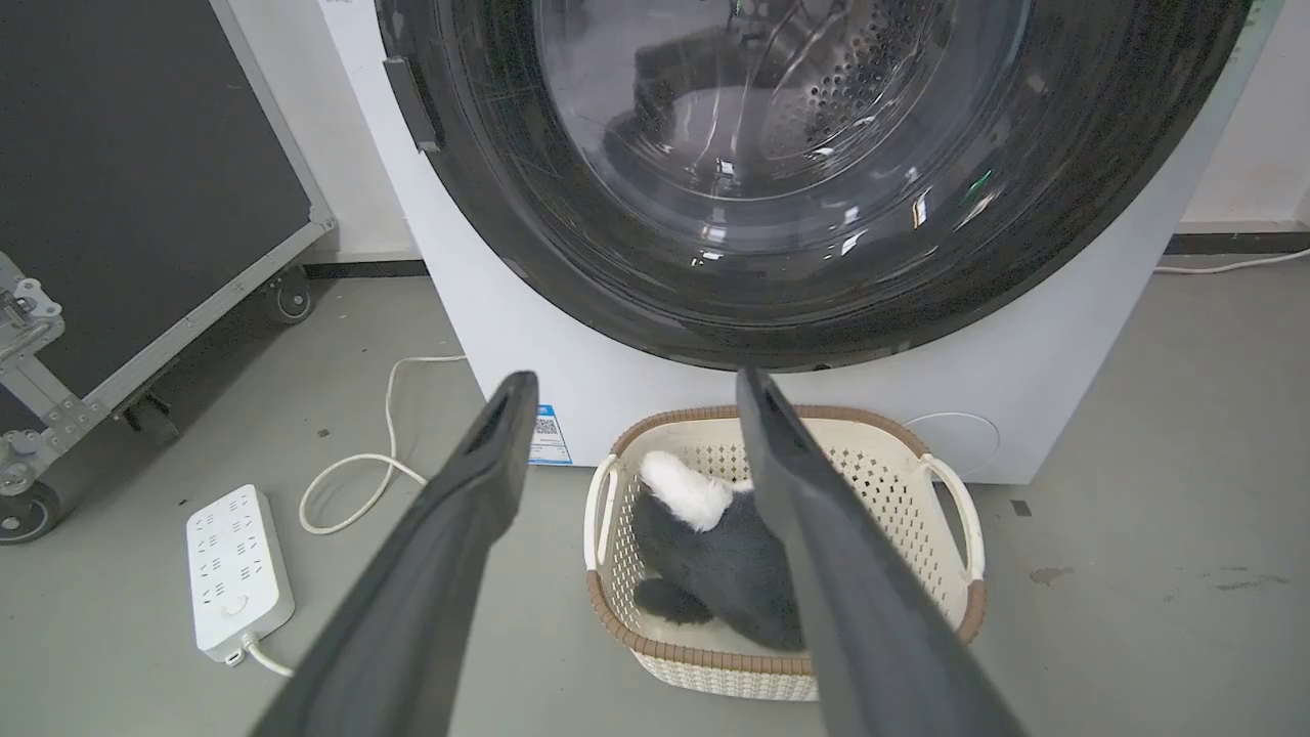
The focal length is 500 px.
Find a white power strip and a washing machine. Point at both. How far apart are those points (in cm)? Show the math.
White power strip: at (243, 605), depth ~ 54.6 cm
Washing machine: at (847, 192), depth ~ 39.1 cm
Difference in the image plane ~ 73.9 cm
Depth difference = 54.6 - 39.1 = 15.5 cm
Distance = sqrt(difference in the image plane**2 + depth difference**2) = sqrt(73.9**2 + 15.5**2) = 75.5 cm
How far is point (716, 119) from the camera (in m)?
0.384
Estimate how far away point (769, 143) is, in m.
0.388
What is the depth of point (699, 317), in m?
0.404
